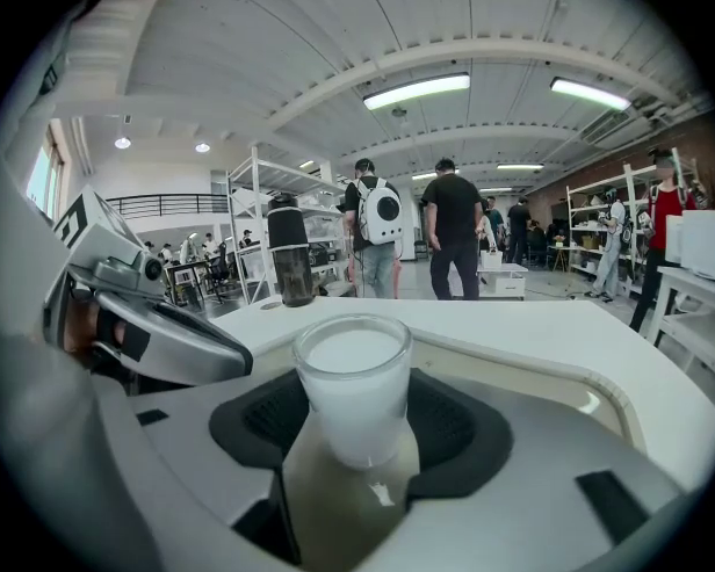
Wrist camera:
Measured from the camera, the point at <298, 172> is 191.3cm away.
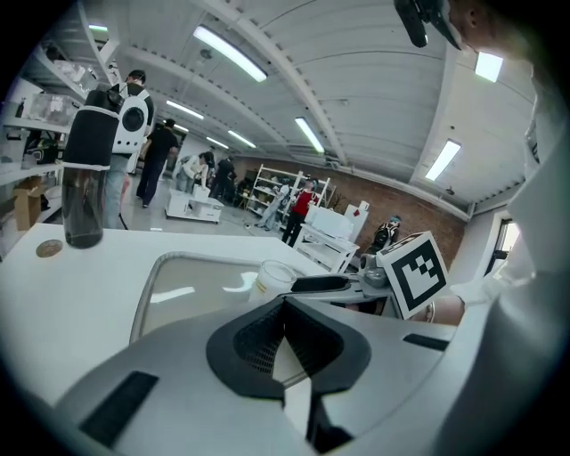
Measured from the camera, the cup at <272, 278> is 17.5cm away.
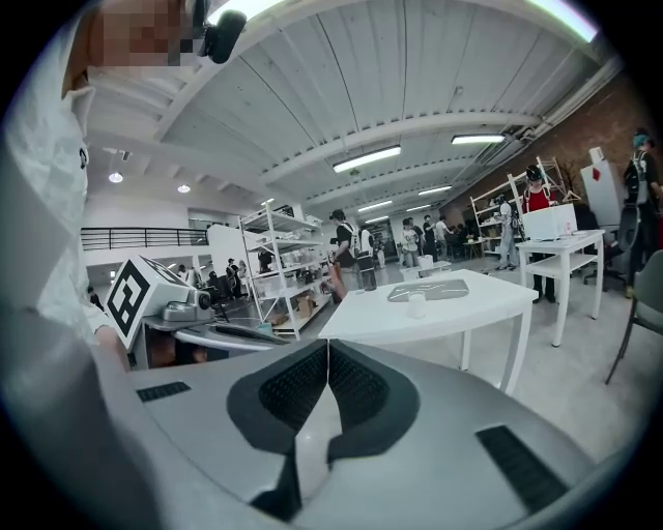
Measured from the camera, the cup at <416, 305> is 46.8cm away.
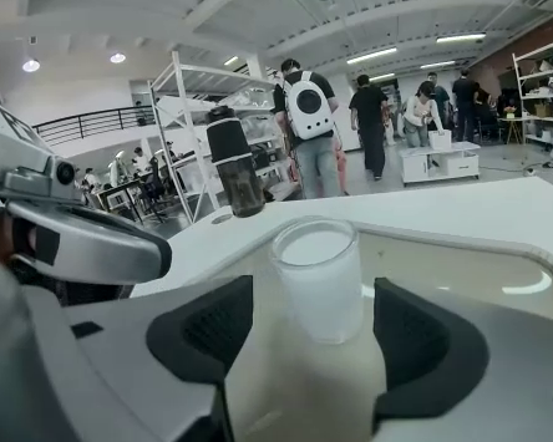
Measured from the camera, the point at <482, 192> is 20.5cm away.
